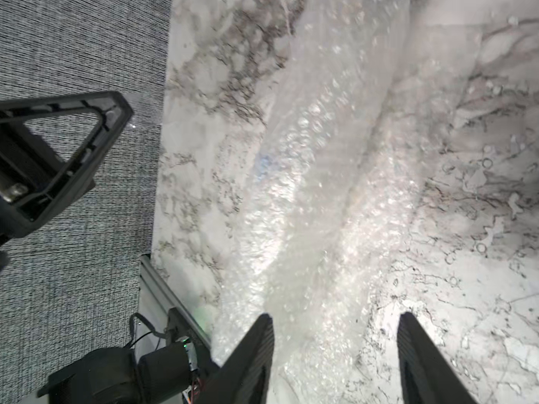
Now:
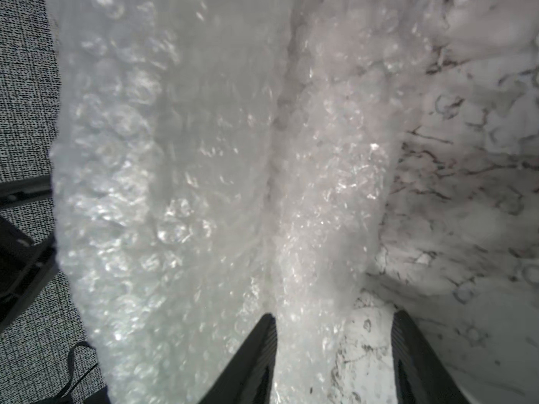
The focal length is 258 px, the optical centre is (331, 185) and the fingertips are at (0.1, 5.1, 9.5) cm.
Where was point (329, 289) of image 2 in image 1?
[374, 261]
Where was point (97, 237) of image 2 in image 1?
[275, 204]
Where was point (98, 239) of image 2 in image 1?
[276, 206]
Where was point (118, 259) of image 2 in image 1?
[280, 218]
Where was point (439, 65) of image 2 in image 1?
[445, 151]
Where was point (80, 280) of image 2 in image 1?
[256, 226]
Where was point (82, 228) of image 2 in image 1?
[269, 200]
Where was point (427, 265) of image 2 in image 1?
[433, 245]
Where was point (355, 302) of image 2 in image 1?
[389, 268]
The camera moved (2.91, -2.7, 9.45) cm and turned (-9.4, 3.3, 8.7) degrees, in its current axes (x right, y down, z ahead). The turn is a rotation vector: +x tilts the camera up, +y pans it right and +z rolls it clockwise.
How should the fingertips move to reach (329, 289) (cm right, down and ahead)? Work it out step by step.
In image 1: (374, 261)
Lens distortion: small
Without the rotation = (374, 261) rotated by (9.4, -3.3, -8.7) degrees = (365, 211)
Disparity in y = 211 - 289 = -78 px
Pixels from centre = 211 - 185 = 26 px
Depth = (focal length * move down - pixels from centre * move ahead) / disparity = (258 * (-2.7) - 26 * 9.45) / (-78) = (-696.6 - 245.7) / (-78) = -942.3 / (-78) = 12.1 cm
Right of the camera ~ -0.1 cm
Down from the camera ~ 4.6 cm
From the fingertips = (right, down, depth) - fingertips = (-0.1, 4.6, 12.1) - (0.1, 5.1, 9.5) = (-0.2, -0.5, 2.6) cm
Between the fingers? no
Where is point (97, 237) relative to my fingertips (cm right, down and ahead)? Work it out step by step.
In image 1: (275, 204)
Lens distortion: small
Without the rotation = (275, 204) rotated by (9.4, -3.3, -8.7) degrees = (260, 171)
Disparity in x = 260 - 97 = 163 px
Pixels from centre = 260 - 331 = -71 px
Depth = (focal length * move right - pixels from centre * move ahead) / disparity = (258 * 2.91 - (-71) * 9.45) / 163 = (750.78 - (-670.95)) / 163 = 1421.73 / 163 = 8.7 cm
Right of the camera = (x - centre x) * depth / focal length = (97 - 331) * 8.7 / 258 = -7.9 cm
Down from the camera = (y - centre y) * depth / focal length = (237 - 185) * 8.7 / 258 = 1.8 cm
From the fingertips = (right, down, depth) - fingertips = (-7.9, 1.8, 8.7) - (0.1, 5.1, 9.5) = (-8.0, -3.3, -0.8) cm
Between the fingers? no
